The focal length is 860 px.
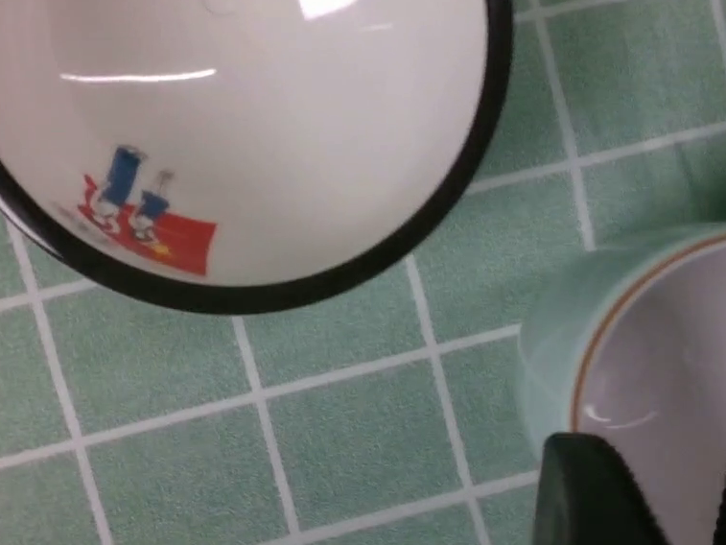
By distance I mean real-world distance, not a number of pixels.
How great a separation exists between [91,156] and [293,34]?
0.054 m

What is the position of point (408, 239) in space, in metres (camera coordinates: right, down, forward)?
(0.009, -0.007, 0.174)

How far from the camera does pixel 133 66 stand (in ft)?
0.623

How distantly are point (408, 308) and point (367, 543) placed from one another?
0.211 feet

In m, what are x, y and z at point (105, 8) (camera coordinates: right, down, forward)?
(-0.055, -0.057, 0.185)

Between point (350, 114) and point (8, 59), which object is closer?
point (8, 59)

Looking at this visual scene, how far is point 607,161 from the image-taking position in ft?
0.759

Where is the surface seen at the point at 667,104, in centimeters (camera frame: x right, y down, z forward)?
(8.0, -4.4, 23.3)

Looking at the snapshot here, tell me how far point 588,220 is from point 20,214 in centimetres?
14.3

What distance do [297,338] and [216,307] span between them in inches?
2.29

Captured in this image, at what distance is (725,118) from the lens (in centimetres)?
23.5

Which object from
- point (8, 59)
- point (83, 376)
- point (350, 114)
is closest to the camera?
point (8, 59)

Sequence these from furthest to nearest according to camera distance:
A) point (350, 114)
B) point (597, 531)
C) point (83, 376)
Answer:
point (83, 376)
point (350, 114)
point (597, 531)

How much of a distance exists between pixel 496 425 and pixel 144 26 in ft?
0.441

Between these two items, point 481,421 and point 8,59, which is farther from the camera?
point 481,421

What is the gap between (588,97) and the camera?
0.230 meters

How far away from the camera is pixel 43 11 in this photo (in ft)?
0.575

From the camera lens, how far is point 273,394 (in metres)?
0.226

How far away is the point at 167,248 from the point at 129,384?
54mm

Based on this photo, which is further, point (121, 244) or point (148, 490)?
point (148, 490)

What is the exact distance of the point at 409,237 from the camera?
17.4cm

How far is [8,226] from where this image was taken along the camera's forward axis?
21.3 centimetres

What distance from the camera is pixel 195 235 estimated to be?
0.622ft
